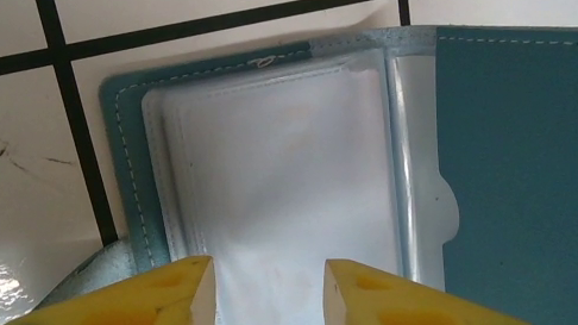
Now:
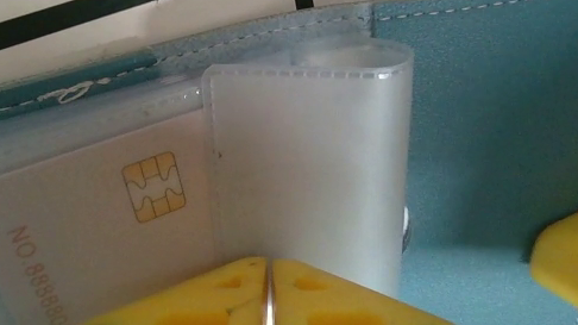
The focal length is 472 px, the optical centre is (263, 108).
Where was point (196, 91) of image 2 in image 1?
[353, 61]
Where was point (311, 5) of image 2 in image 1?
[409, 27]
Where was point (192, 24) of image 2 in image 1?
[341, 28]
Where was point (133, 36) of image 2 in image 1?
[308, 30]
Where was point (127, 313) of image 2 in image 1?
on the gripper
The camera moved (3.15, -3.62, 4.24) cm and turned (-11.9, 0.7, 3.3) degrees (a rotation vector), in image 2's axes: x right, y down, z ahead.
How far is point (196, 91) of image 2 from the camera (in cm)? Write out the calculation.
In image 1: (353, 61)
Lens distortion: small
With the camera's turn undone = (353, 61) rotated by (11.9, -0.7, -3.3) degrees = (345, -47)
Shift in x = 345 - 196 = 149 px
Pixels from centre = 345 - 263 = 82 px
Depth = (focal length * move right - pixels from centre * move ahead) / shift = (472 * 3.15 - 82 * 4.24) / 149 = (1486.8 - 347.68) / 149 = 1139.12 / 149 = 7.6 cm
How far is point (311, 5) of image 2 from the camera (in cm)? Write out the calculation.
In image 1: (409, 27)
Lens distortion: small
With the camera's turn undone = (409, 27) rotated by (11.9, -0.7, -3.3) degrees = (403, -88)
Shift in y = -88 - 5 = -93 px
Pixels from centre = -88 - 108 = -196 px
Depth = (focal length * move down - pixels from centre * move ahead) / shift = (472 * (-3.62) - (-196) * 4.24) / (-93) = (-1708.64 - (-831.04)) / (-93) = -877.6 / (-93) = 9.4 cm
